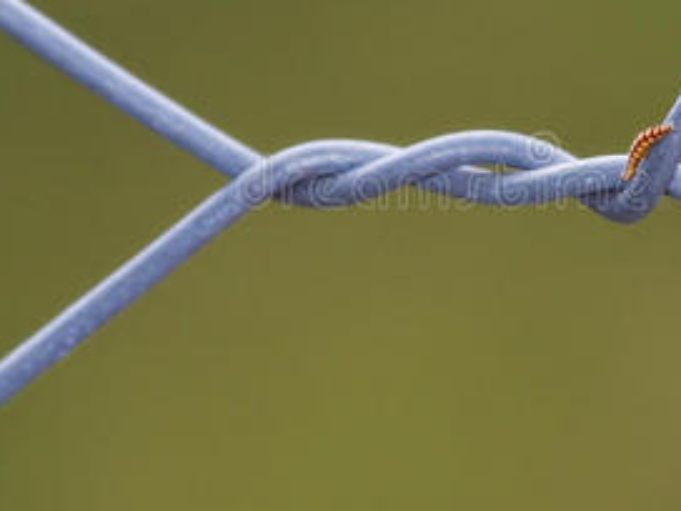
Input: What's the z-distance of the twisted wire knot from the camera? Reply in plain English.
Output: From the viewpoint of this photo, the twisted wire knot is 98 millimeters away.
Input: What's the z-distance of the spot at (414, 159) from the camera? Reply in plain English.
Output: From the viewpoint of this photo, the spot at (414, 159) is 96 millimeters away.
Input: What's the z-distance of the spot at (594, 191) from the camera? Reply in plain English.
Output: From the viewpoint of this photo, the spot at (594, 191) is 99 millimeters away.
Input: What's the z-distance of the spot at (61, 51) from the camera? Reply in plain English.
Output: From the viewpoint of this photo, the spot at (61, 51) is 101 millimeters away.
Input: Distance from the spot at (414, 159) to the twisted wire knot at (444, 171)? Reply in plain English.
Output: Taking depth into account, the twisted wire knot at (444, 171) and the spot at (414, 159) are 2 millimeters apart.
